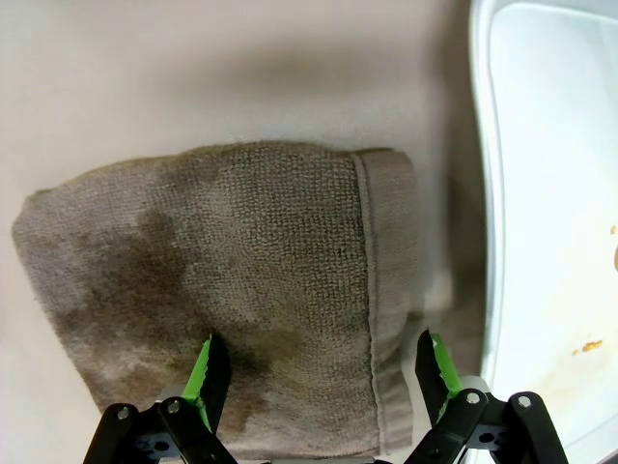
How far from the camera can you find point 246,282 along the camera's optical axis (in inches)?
5.16

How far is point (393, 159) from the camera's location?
0.117 meters

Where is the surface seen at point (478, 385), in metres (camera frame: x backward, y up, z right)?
(-0.097, -0.046, 0.057)

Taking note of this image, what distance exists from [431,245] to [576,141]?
77 mm

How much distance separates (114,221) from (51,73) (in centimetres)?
7.6

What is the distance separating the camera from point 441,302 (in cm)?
13.6

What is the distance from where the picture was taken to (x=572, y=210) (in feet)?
0.382

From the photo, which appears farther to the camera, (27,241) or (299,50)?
(27,241)

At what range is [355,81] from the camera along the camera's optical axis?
11.0 centimetres

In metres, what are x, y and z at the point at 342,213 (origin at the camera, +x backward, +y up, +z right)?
(-0.119, 0.010, 0.014)

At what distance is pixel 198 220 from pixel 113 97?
0.204 ft

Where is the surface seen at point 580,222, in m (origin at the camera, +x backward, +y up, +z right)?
(-0.118, 0.009, 0.121)

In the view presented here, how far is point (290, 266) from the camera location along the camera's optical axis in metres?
0.127

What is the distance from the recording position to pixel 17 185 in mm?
135

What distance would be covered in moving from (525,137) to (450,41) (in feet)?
0.149

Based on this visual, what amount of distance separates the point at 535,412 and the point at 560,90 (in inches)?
4.54

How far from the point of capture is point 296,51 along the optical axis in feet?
0.355

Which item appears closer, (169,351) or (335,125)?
(335,125)

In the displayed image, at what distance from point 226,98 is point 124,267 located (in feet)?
0.269

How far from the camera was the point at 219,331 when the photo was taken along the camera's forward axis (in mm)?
140
